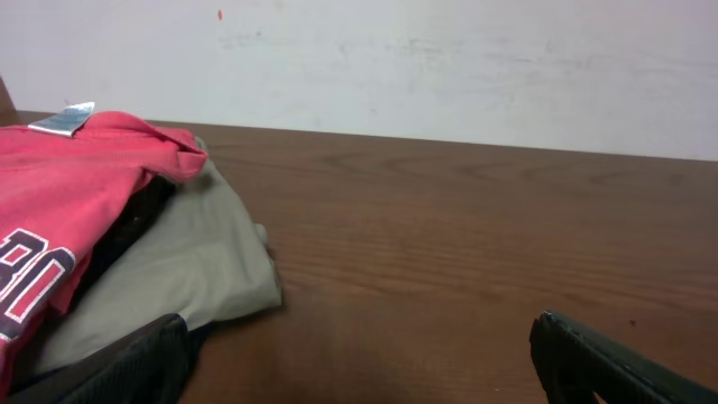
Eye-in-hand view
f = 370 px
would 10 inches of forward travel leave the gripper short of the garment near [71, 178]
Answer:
No.
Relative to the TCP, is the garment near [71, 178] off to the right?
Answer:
No.
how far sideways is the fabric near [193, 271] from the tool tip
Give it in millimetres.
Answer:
107 to the left
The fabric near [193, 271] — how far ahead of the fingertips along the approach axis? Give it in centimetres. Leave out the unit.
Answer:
11.8
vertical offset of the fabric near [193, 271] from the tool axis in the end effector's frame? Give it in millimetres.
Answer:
69 down
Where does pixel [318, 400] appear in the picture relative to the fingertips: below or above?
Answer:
Below.
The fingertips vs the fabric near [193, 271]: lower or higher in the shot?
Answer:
Lower.
